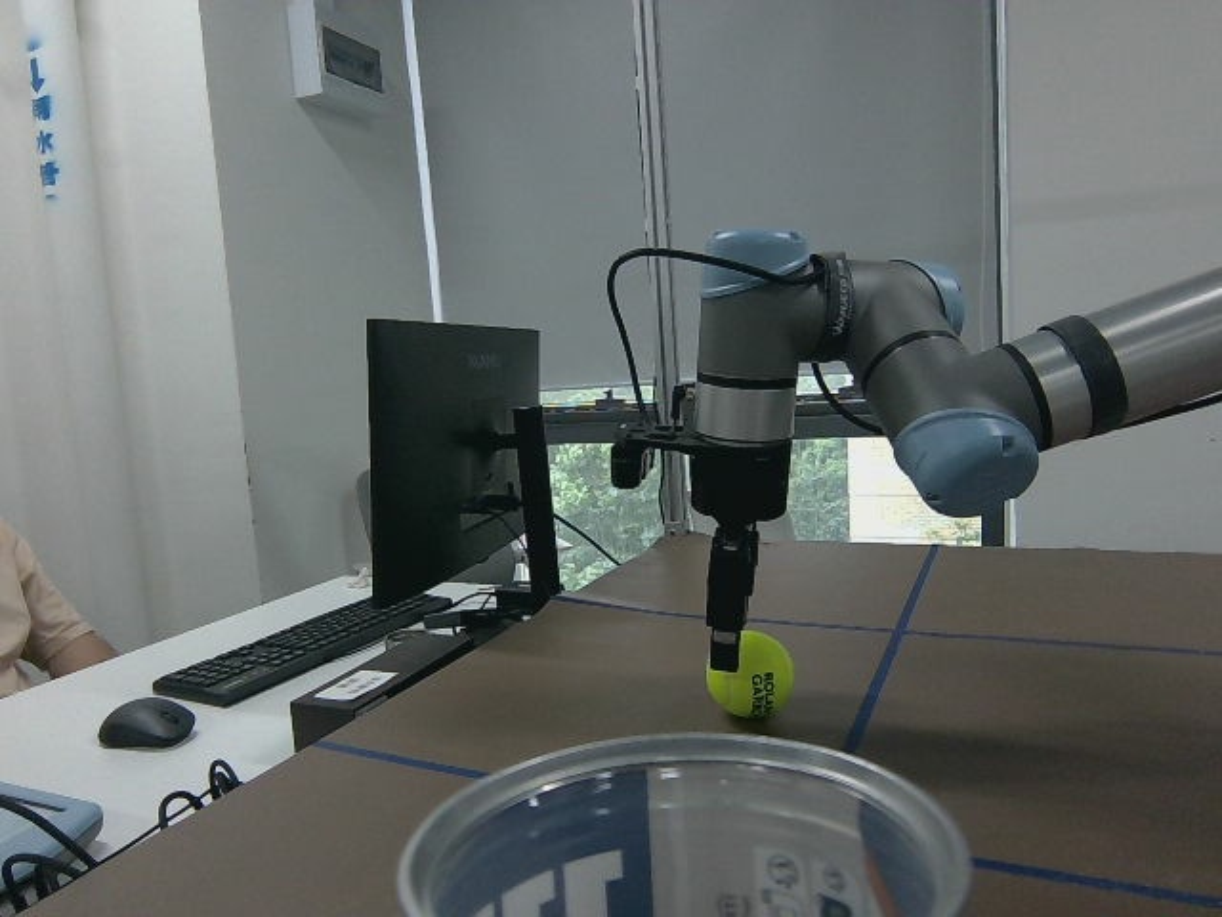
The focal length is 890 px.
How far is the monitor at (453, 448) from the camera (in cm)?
111.6
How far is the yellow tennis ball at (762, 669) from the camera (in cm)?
69.9
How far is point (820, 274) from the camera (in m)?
0.601
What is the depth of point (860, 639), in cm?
88.0
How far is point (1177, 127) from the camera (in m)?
2.070
